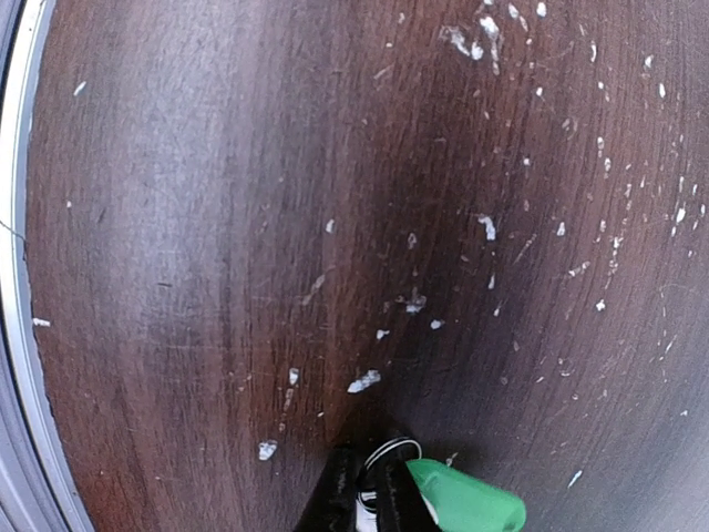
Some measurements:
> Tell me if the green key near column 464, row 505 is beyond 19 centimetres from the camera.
No
